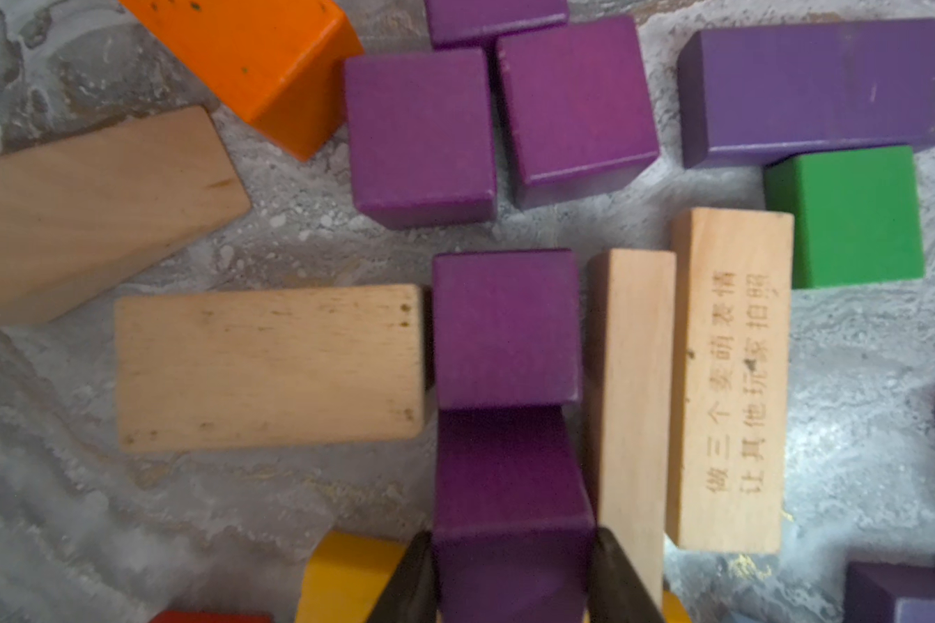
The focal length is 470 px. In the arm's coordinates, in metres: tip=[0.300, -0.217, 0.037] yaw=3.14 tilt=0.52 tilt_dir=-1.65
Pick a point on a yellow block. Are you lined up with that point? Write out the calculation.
Yellow block: at (349, 568)
Going straight down, the gripper lands at: (514, 550)
Error right in the image ≈ -0.036 m
Error up in the image ≈ -0.009 m
Image right, in the arm's axes = (cos(yaw), sin(yaw)) = (cos(3.14), sin(3.14)) = (-1.000, 0.002)
Image up, in the arm's axes = (-sin(yaw), cos(yaw)) = (-0.002, -1.000)
Move = error right * image right + error up * image up = -0.036 * (-1.000, 0.002) + (-0.009) * (-0.002, -1.000) = (0.036, 0.009) m
New position = tip + move = (0.300, -0.217) + (0.036, 0.009) = (0.336, -0.208) m
Length of the move = sqrt(0.036^2 + 0.009^2) = 0.037 m
Lined up (within 0.02 m)? 0.037 >= 0.02, so no
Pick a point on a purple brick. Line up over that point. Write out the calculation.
Purple brick: at (781, 90)
Going straight down, the gripper lands at: (514, 550)
Error right in the image ≈ 0.065 m
Error up in the image ≈ 0.094 m
Image right, in the arm's axes = (cos(yaw), sin(yaw)) = (cos(3.14), sin(3.14)) = (-1.000, 0.002)
Image up, in the arm's axes = (-sin(yaw), cos(yaw)) = (-0.002, -1.000)
Move = error right * image right + error up * image up = 0.065 * (-1.000, 0.002) + 0.094 * (-0.002, -1.000) = (-0.065, -0.094) m
New position = tip + move = (0.300, -0.217) + (-0.065, -0.094) = (0.235, -0.311) m
Length of the move = sqrt((-0.065)^2 + (-0.094)^2) = 0.114 m
Already lined up (within 0.02 m)? 0.114 >= 0.02, so no
